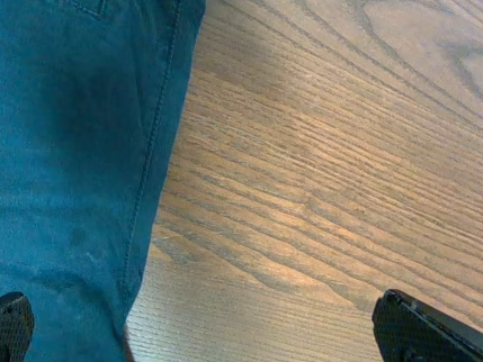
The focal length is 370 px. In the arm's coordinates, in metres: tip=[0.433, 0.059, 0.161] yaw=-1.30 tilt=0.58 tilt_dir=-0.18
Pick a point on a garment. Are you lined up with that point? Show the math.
Garment: at (15, 75)
Spot straight below the gripper: (137, 244)
Offset right in the picture ≈ -0.071 m
Offset up in the picture ≈ 0.092 m
Picture right, in the arm's axes = (cos(yaw), sin(yaw)) = (cos(-1.30), sin(-1.30)) = (0.267, -0.964)
Picture up, in the arm's axes = (-sin(yaw), cos(yaw)) = (0.964, 0.267)
Move = offset right × picture right + offset up × picture up = -0.071 × (0.267, -0.964) + 0.092 × (0.964, 0.267) = (0.070, 0.093) m
Target = tip + move = (0.433, 0.059) + (0.070, 0.093) = (0.503, 0.152) m
Distance to move = √(0.070² + 0.093²) = 0.116 m
Lined up (within 0.02 m)? 0.116 ≥ 0.02, so no
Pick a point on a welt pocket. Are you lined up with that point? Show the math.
Welt pocket: at (85, 5)
Spot straight below the gripper: (137, 244)
Offset right in the picture ≈ -0.038 m
Offset up in the picture ≈ 0.139 m
Picture right, in the arm's axes = (cos(yaw), sin(yaw)) = (cos(-1.30), sin(-1.30)) = (0.267, -0.964)
Picture up, in the arm's axes = (-sin(yaw), cos(yaw)) = (0.964, 0.267)
Move = offset right × picture right + offset up × picture up = -0.038 × (0.267, -0.964) + 0.139 × (0.964, 0.267) = (0.124, 0.074) m
Target = tip + move = (0.433, 0.059) + (0.124, 0.074) = (0.557, 0.133) m
Distance to move = √(0.124² + 0.074²) = 0.144 m
Lined up (within 0.02 m)? 0.144 ≥ 0.02, so no
